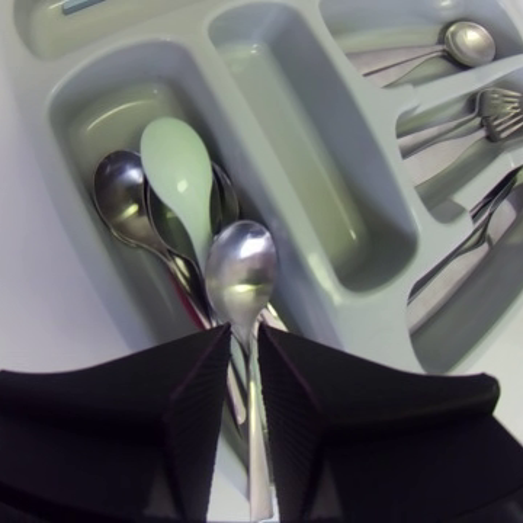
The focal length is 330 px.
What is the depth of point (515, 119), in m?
0.201
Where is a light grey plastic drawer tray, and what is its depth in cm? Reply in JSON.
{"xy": [276, 131], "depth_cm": 14.2}
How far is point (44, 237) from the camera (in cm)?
12.4
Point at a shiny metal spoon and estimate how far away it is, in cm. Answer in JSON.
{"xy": [241, 269], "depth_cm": 10.8}
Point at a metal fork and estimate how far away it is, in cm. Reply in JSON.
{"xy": [494, 112], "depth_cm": 19.8}
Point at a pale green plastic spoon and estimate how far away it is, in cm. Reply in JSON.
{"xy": [177, 166], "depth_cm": 11.2}
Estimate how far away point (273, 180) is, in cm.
11.0
